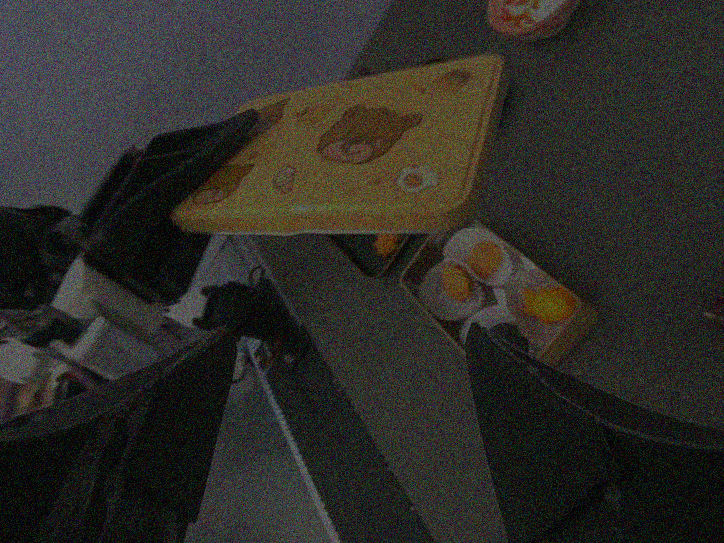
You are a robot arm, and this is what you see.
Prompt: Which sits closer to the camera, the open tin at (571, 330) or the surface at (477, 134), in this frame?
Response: surface at (477, 134)

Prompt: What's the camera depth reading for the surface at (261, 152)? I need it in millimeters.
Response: 261

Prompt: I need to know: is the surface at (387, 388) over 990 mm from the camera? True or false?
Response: False

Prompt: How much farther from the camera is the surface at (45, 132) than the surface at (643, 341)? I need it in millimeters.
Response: 319

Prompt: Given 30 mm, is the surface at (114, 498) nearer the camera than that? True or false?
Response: False

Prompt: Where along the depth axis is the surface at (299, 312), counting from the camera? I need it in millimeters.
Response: 738

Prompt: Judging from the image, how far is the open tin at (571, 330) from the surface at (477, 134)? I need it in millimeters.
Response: 274

